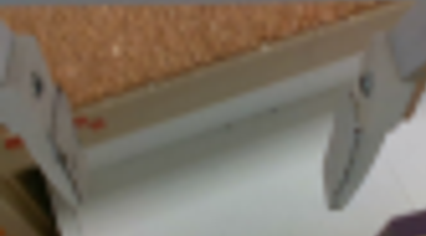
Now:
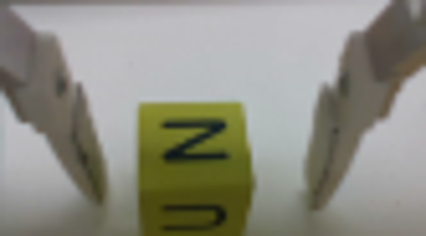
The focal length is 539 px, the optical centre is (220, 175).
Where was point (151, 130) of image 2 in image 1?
out of view
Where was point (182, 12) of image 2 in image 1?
[198, 197]
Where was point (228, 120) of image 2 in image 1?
out of view
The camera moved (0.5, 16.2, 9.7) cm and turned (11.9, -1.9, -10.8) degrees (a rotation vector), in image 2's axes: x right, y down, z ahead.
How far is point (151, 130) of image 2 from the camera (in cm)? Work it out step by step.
Same point in image 1: out of view, so can't triangulate
Estimated depth: about 16.9 cm
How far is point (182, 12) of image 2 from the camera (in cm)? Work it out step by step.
Same point in image 1: (198, 197)
Lens distortion: small
With the camera's turn undone = (198, 197) rotated by (-11.9, 1.9, 10.8) degrees = (201, 308)
Shift in y = 308 - 12 = 296 px
Pixels from centre = 308 - 175 = 133 px
Depth = (focal length * move down - pixels from centre * move ahead) / shift = (539 * 16.2 - 133 * 9.7) / 296 = (8731.8 - 1290.1) / 296 = 7441.7 / 296 = 25.1 cm
